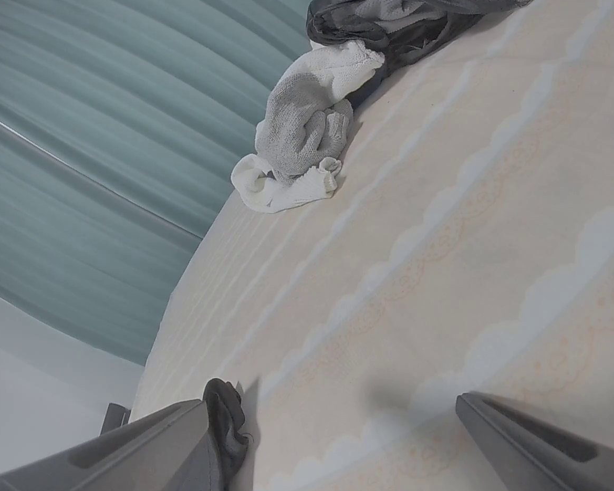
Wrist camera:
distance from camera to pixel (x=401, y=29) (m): 0.2
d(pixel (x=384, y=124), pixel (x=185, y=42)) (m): 1.5
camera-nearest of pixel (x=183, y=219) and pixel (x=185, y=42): pixel (x=185, y=42)
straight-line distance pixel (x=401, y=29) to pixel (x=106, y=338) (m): 2.9
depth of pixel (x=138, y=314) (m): 2.0
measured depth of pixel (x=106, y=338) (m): 2.1
